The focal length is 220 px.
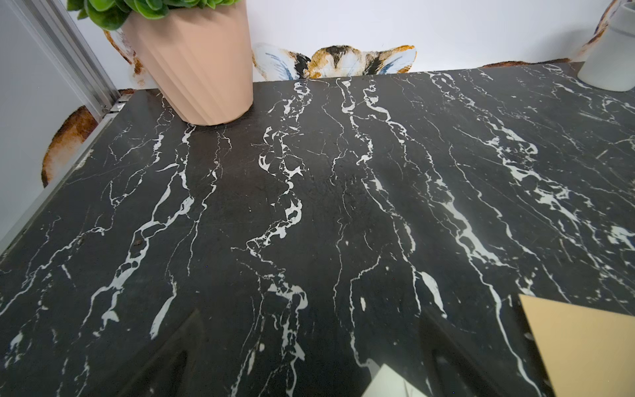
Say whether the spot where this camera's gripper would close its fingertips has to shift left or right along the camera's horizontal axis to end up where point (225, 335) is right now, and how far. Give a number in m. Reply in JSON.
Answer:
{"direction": "left", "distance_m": 0.057}

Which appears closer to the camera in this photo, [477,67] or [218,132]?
[218,132]

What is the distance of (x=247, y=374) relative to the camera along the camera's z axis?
135 millimetres

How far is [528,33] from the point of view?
0.385m

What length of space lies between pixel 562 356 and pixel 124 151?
1.386 feet

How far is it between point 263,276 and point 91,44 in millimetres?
436

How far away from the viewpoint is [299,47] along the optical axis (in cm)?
36.3

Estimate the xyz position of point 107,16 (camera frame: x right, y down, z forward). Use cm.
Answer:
(-16.6, -13.5, 18.0)

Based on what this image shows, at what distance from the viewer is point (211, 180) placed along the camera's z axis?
0.233m

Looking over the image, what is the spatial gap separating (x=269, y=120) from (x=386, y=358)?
0.267m

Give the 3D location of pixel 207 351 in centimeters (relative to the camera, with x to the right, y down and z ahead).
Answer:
(-6.7, 9.5, 14.3)

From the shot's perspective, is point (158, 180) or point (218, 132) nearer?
point (158, 180)

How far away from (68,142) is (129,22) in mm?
235

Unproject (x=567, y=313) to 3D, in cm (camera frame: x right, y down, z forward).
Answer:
(17.5, 7.7, 15.1)

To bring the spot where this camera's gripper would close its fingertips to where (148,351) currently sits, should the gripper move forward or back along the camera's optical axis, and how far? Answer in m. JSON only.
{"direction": "back", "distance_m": 0.022}

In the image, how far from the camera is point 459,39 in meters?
0.380

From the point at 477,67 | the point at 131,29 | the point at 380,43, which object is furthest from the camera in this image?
the point at 477,67

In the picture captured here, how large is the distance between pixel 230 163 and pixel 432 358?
9.08 inches

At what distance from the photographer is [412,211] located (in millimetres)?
206

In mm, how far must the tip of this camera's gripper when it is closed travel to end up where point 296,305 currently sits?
69

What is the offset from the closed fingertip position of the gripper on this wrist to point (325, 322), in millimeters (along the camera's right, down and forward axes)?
(10, 32, 57)

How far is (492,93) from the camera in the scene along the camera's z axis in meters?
0.336

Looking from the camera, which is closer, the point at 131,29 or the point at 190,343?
the point at 190,343

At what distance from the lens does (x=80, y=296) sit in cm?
16.5

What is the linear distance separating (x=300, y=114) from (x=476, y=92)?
27.3cm

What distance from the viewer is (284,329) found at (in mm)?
149

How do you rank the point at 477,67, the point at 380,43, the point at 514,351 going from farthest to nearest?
the point at 477,67, the point at 380,43, the point at 514,351
